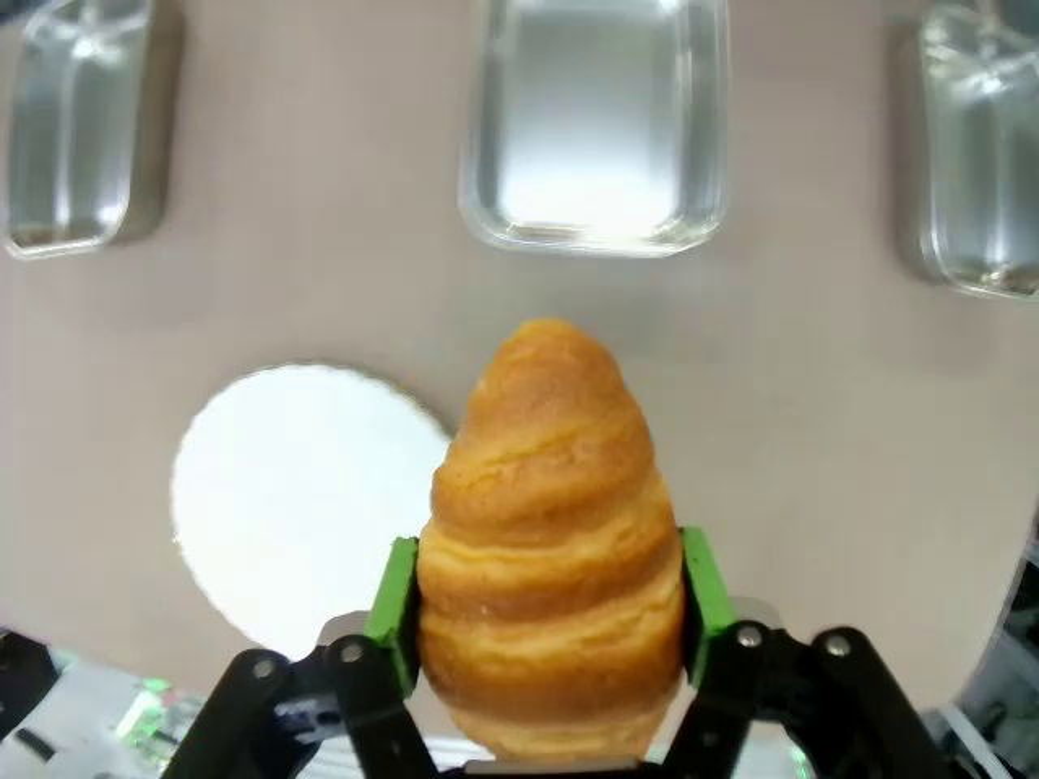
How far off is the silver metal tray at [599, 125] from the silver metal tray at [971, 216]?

~27.6 centimetres

